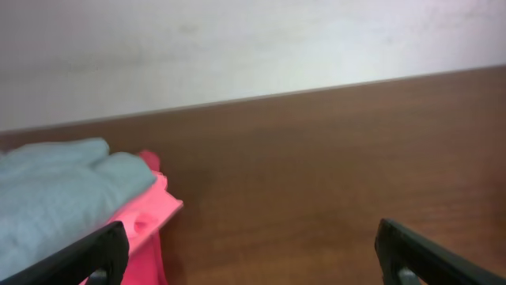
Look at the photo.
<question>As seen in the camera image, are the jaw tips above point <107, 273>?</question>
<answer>Yes.</answer>
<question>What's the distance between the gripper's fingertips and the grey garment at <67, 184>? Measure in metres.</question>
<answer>About 0.207 m straight-line.</answer>
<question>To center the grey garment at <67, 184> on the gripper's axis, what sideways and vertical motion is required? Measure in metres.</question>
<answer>The gripper should go 0.163 m to the left and 0.059 m down.</answer>
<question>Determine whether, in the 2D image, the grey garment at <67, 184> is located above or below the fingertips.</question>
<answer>The grey garment at <67, 184> appears above the fingertips in the 2D image.</answer>
